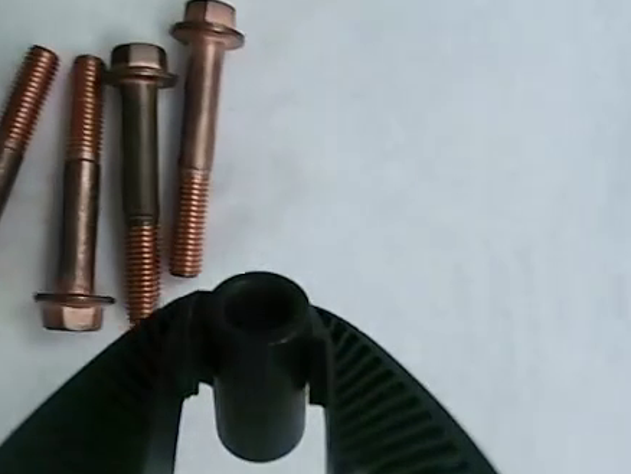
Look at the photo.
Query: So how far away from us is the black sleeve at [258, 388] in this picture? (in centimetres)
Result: 12.3 centimetres.
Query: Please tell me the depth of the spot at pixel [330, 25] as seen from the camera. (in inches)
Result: 7.5 inches.
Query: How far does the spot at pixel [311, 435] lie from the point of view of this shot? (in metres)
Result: 0.185 metres.
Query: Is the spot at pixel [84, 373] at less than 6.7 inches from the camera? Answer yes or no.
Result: Yes.
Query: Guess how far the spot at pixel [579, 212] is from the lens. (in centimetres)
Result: 19.7 centimetres.
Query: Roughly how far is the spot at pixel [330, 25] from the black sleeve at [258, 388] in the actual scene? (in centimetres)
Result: 11.5 centimetres.
